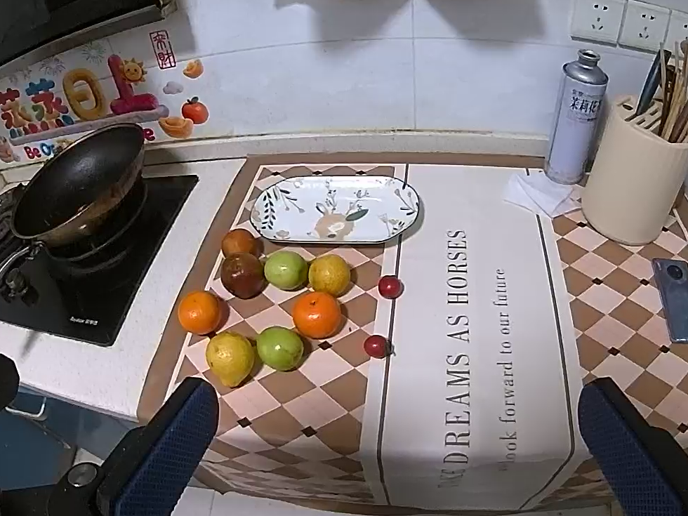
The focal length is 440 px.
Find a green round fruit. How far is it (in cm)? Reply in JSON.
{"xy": [286, 269], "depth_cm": 58.3}
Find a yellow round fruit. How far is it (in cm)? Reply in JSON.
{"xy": [329, 273], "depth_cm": 58.0}
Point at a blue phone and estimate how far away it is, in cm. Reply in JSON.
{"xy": [680, 300], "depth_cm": 56.1}
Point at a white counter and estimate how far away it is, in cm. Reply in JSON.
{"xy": [71, 370], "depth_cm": 51.8}
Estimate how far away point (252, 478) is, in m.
0.573
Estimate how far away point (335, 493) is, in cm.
60.4
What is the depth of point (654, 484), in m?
0.066
